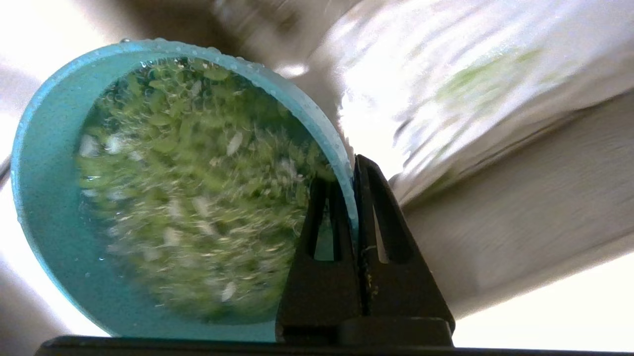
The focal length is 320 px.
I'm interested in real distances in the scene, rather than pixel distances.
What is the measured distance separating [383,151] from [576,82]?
0.222 metres

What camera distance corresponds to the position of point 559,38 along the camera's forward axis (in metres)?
0.330

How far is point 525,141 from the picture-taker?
0.382 meters

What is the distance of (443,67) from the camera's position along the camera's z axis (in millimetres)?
349

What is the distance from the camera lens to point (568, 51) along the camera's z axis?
0.336m

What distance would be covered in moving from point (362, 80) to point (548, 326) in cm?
29.2

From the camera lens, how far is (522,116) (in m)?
0.359

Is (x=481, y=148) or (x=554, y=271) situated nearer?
(x=554, y=271)

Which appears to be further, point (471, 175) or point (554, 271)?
point (471, 175)

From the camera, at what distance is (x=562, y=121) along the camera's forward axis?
0.375 metres

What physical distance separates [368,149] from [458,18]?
0.562ft

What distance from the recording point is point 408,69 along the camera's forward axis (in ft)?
1.170

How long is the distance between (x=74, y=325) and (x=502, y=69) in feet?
1.654

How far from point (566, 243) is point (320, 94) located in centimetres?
28.8

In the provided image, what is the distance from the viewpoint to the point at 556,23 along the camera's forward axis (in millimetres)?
325

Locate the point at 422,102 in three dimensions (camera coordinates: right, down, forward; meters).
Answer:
(0.119, -0.087, 0.363)

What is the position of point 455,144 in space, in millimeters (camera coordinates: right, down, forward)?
(161, -41, 371)

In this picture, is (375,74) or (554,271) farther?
(375,74)

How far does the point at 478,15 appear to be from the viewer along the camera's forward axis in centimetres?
33.2

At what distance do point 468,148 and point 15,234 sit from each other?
1.496ft

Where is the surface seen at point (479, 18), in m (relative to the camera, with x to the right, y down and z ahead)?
(0.169, -0.168, 0.331)
